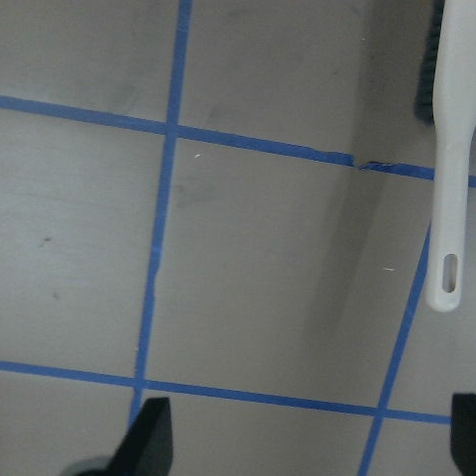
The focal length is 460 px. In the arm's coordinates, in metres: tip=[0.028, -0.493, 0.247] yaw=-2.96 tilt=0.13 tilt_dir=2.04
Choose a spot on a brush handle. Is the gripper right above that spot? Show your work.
Brush handle: at (469, 20)
Spot straight below the gripper: (278, 243)
Gap right in the picture ≈ 0.131 m
Gap up in the picture ≈ 0.167 m
Picture right, in the arm's axes = (cos(yaw), sin(yaw)) = (cos(-2.96), sin(-2.96)) = (-0.984, -0.181)
Picture up, in the arm's axes = (-sin(yaw), cos(yaw)) = (0.181, -0.984)
Move = gap right · picture right + gap up · picture up = 0.131 · (-0.984, -0.181) + 0.167 · (0.181, -0.984) = (-0.099, -0.188) m
New position = tip + move = (0.028, -0.493) + (-0.099, -0.188) = (-0.071, -0.681) m
Length of the move = √((-0.099)² + (-0.188)²) = 0.212 m
Lined up (within 0.02 m)? 0.212 ≥ 0.02, so no
